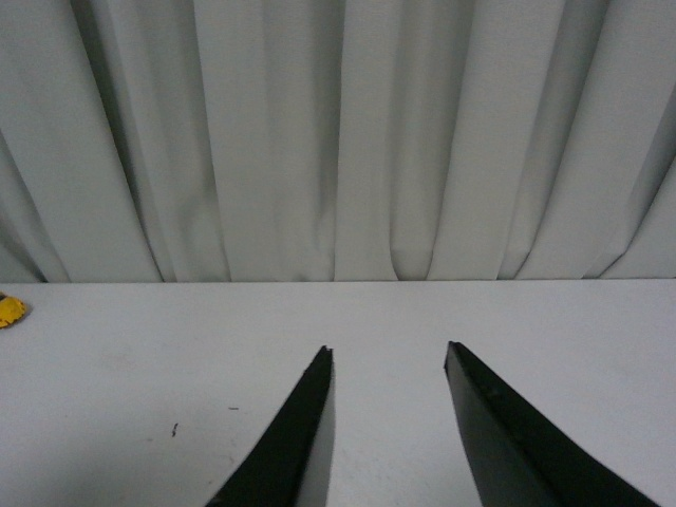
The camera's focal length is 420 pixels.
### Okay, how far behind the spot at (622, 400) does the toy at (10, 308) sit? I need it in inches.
3.6 inches.

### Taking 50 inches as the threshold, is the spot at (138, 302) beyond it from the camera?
No.

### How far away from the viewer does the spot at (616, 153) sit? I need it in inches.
17.6 inches.

